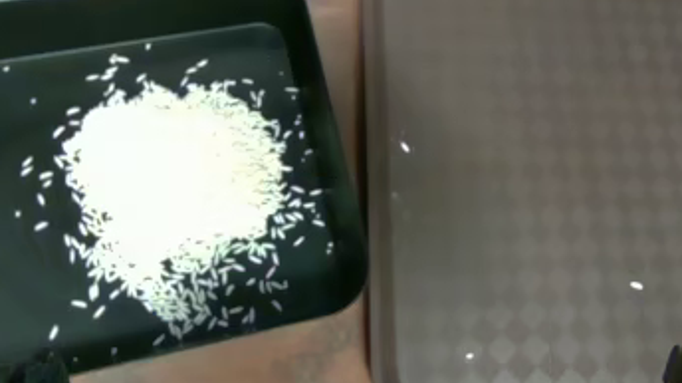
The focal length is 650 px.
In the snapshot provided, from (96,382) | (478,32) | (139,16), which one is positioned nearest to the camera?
(96,382)

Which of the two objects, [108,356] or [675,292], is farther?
[675,292]

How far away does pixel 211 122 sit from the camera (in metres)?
0.352

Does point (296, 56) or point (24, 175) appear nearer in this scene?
point (24, 175)

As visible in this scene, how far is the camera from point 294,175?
348 millimetres

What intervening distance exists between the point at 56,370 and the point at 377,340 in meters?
0.243

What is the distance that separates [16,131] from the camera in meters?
0.340

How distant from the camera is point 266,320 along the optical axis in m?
0.326

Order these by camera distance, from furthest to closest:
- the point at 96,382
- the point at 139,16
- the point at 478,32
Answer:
1. the point at 478,32
2. the point at 139,16
3. the point at 96,382

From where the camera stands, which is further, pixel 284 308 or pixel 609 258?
pixel 609 258

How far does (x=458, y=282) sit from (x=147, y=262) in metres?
0.160

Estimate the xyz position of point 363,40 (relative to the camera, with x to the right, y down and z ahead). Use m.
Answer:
(0.013, -0.089, 0.374)

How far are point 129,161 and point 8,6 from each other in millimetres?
97

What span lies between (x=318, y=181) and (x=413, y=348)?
0.099 metres

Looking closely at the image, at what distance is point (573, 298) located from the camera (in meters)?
0.346

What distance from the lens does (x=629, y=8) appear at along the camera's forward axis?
0.403m

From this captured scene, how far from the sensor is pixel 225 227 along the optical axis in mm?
337

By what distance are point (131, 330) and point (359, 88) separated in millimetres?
177

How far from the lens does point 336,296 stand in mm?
331

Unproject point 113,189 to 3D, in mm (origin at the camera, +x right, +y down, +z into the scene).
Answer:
(-117, -2, 336)

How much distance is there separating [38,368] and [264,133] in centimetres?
26.8

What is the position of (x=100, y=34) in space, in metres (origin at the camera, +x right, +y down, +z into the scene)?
(-0.132, -0.086, 0.351)

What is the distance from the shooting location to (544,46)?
15.26 inches
